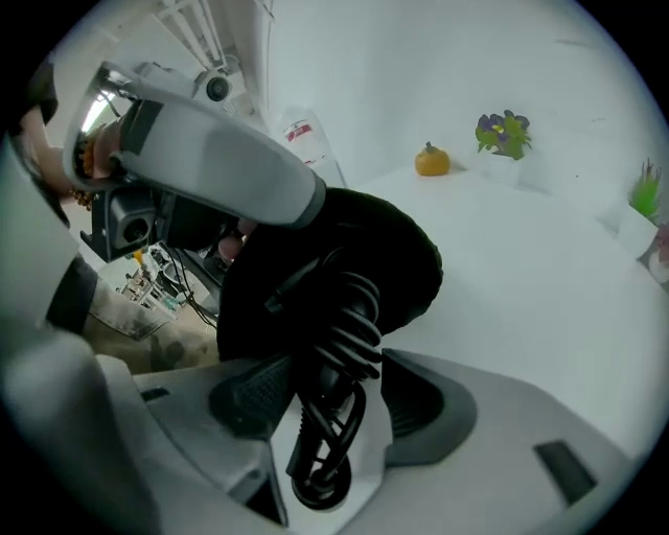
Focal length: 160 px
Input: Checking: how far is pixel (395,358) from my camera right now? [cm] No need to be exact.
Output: approx. 9 cm
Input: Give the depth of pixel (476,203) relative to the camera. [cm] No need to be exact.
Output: approx. 21 cm
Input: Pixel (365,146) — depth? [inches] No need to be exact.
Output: approx. 27 in
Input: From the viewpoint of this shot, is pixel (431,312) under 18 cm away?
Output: yes
